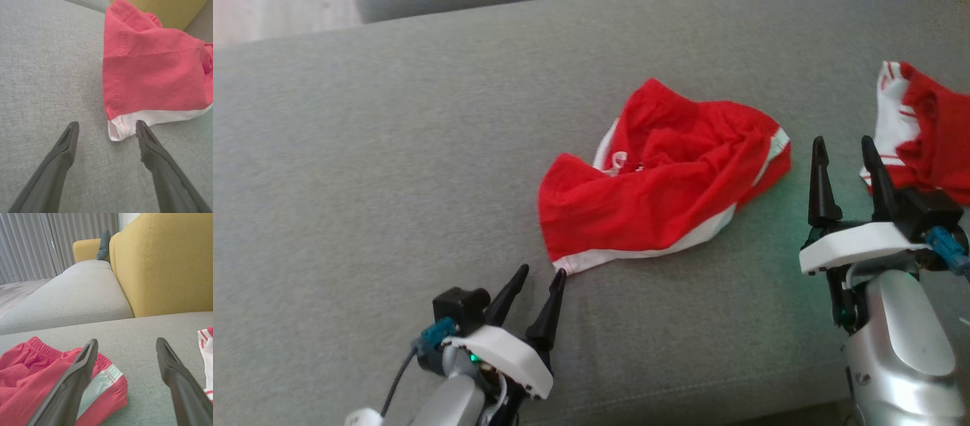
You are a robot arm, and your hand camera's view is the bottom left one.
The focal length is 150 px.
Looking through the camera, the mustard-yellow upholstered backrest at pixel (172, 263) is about 438 millimeters away.
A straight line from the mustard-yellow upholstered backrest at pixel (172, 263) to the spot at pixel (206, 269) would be 122 millimeters long.
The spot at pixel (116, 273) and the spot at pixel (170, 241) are 1068 millimeters apart.
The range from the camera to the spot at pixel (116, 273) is 1460 millimeters.
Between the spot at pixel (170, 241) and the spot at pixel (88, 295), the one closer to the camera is the spot at pixel (170, 241).
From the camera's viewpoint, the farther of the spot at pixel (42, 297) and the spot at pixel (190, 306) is the spot at pixel (42, 297).
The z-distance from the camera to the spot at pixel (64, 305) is 630 millimeters.
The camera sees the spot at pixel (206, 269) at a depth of 443 millimeters.
